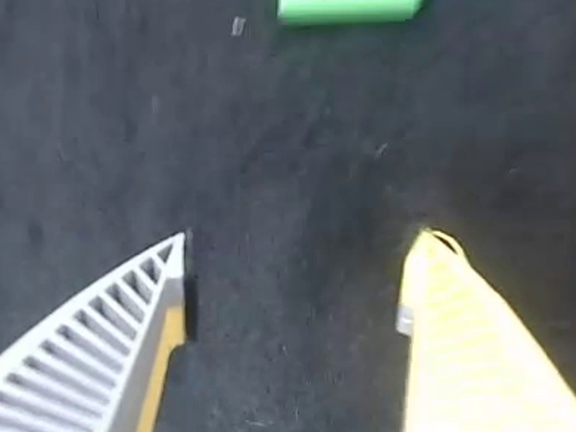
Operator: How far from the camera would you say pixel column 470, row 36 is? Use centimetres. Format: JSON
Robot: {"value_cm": 18.0}
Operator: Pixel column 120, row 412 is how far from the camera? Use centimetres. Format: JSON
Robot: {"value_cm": 8.9}
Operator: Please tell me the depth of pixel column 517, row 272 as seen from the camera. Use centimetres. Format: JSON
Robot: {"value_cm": 17.6}
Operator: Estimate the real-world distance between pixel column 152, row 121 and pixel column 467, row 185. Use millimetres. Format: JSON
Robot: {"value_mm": 90}
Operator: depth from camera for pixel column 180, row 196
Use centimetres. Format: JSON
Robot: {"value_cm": 18.9}
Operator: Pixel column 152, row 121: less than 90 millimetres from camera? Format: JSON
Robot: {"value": false}
